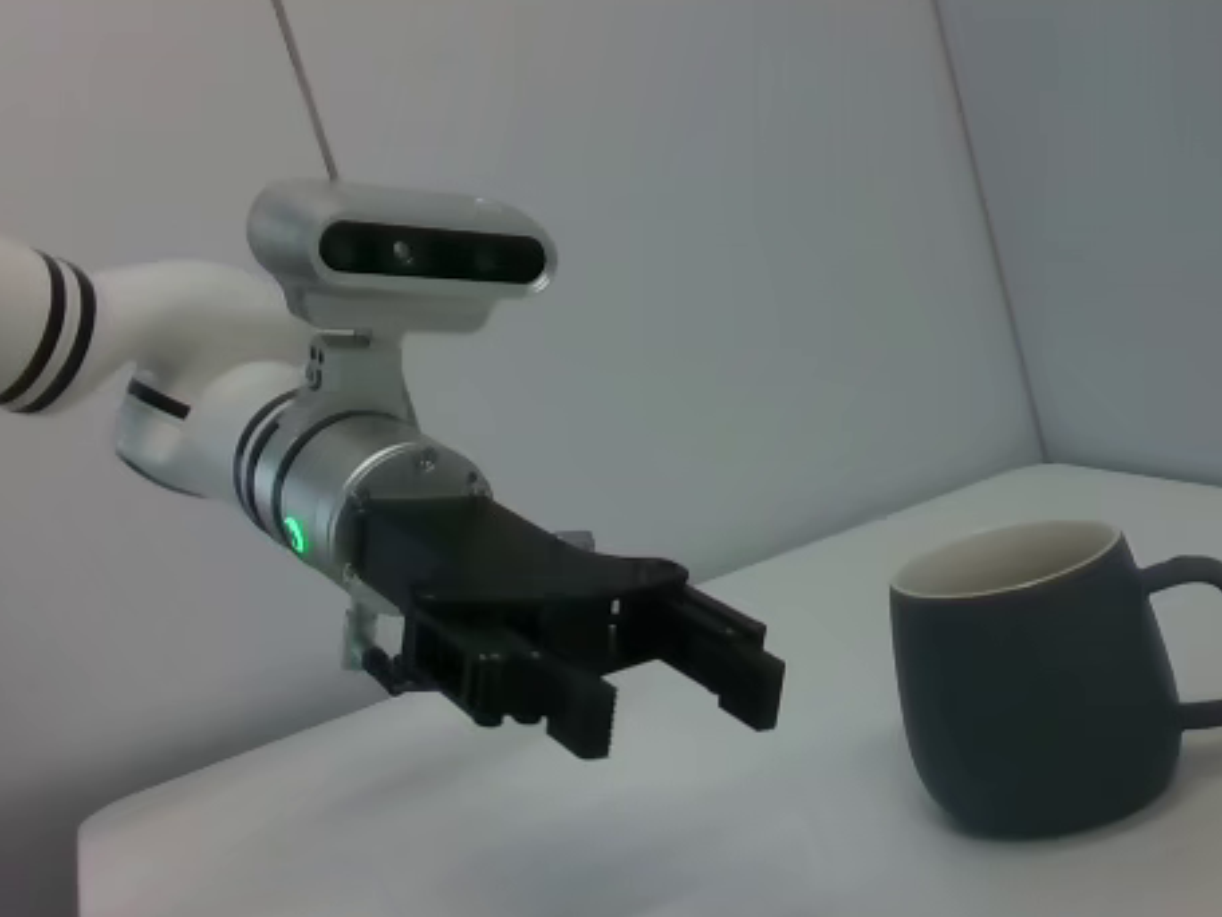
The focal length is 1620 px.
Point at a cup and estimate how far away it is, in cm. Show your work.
Pixel: (1041, 703)
Opposite edges: (1048, 525), (1121, 816)
Size in pixels = sqrt((1121 - 1048)^2 + (816 - 525)^2) = 300 px
Real size ≈ 10.6 cm
Distance = focal length * real size / size in pixels = 1620 * 10.6 / 300 = 57.2 cm
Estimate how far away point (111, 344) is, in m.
0.576
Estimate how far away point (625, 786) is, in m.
0.677
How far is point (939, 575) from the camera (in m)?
0.584
